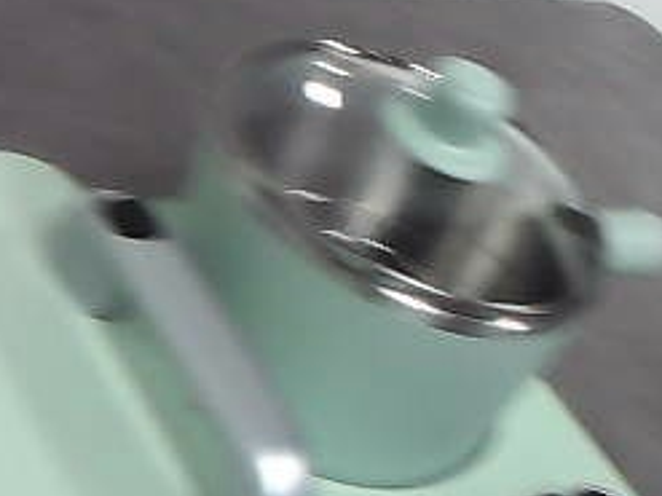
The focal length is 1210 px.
the lid maximum length	156 millimetres
camera depth of the lid	457 millimetres
